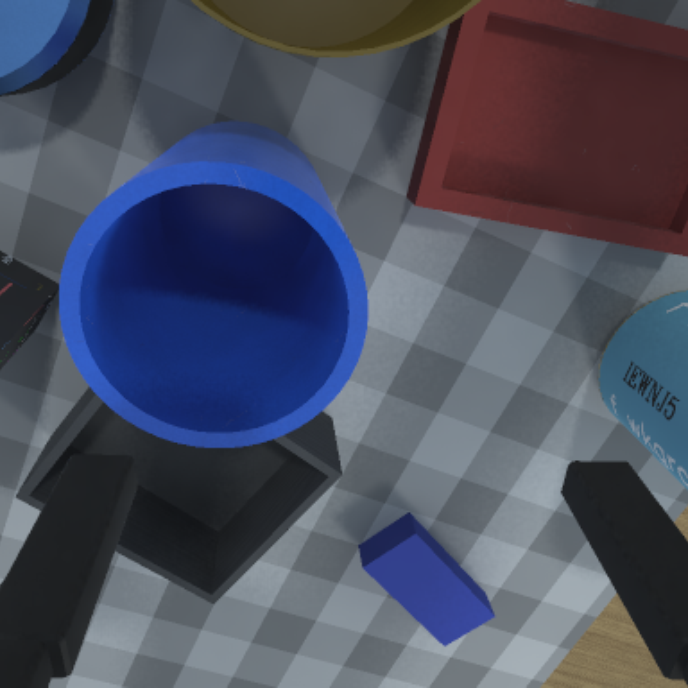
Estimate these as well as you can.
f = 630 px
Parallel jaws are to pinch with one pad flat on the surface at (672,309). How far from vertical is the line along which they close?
90°.

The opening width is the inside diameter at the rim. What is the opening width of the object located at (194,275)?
5.8 centimetres.

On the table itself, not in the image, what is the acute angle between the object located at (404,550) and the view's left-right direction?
53°.

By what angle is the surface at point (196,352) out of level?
90°.

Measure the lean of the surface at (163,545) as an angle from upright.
0°.

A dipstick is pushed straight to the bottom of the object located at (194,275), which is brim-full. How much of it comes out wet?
10.2 centimetres.

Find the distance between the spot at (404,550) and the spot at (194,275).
15.6 centimetres.

